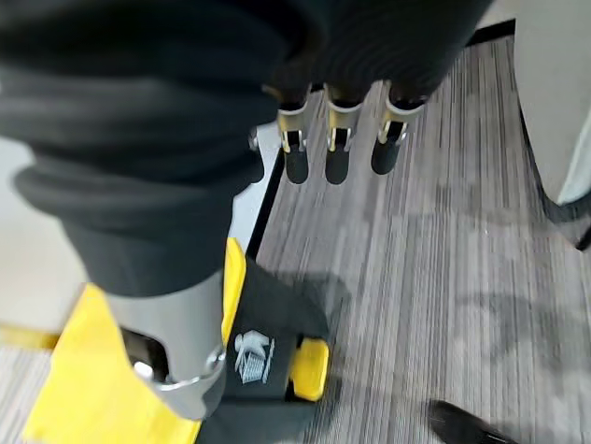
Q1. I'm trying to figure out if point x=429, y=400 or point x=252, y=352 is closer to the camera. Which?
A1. point x=252, y=352

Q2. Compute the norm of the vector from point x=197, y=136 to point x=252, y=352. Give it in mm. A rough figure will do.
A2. 413

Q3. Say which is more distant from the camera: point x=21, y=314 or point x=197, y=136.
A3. point x=21, y=314

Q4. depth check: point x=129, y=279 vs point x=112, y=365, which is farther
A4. point x=112, y=365

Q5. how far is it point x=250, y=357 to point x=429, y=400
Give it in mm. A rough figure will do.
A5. 384

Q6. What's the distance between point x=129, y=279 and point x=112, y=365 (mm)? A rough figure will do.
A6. 433

